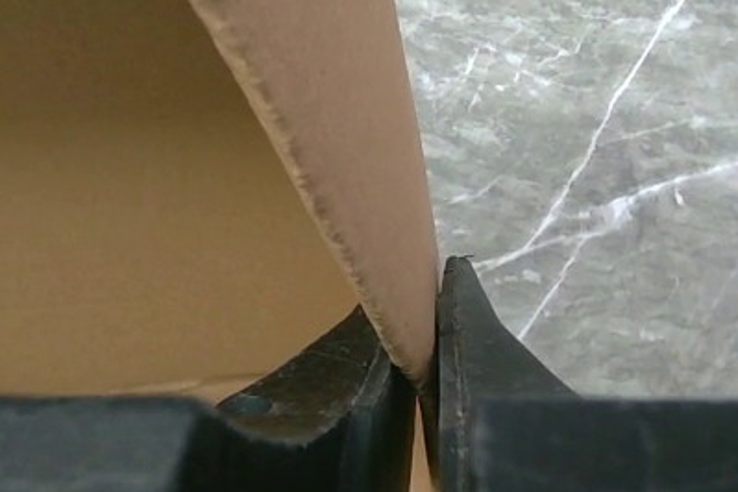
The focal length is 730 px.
[request] if the gripper stays where it is, does the cardboard at x=137, y=156 have to go left to line up with it? Format: JSON
[reply] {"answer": false}
[request] If the camera-carrying gripper advances 19 millimeters, do the fingertips stop short of the point even with the cardboard at x=137, y=156? Format: JSON
[reply] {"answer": true}
